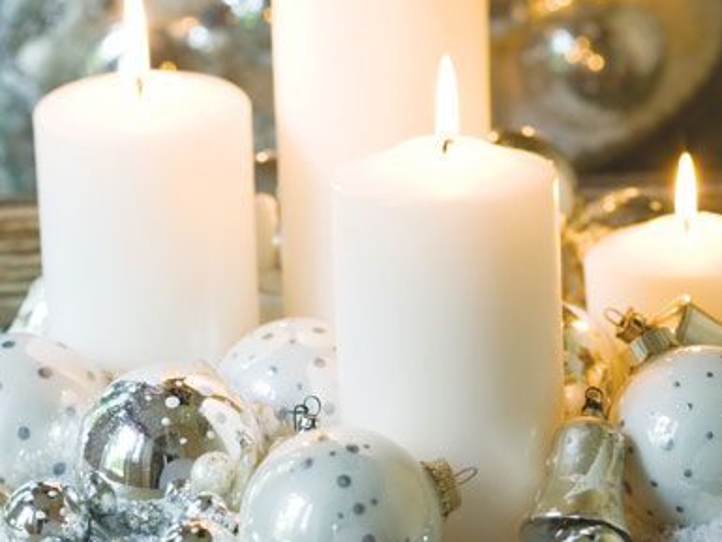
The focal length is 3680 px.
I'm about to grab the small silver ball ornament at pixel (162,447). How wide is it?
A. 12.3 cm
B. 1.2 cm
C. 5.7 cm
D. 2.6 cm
C. 5.7 cm
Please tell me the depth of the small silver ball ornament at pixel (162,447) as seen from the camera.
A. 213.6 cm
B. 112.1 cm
B. 112.1 cm
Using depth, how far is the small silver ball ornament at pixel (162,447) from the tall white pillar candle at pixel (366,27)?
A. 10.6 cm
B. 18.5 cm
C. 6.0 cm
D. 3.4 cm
B. 18.5 cm
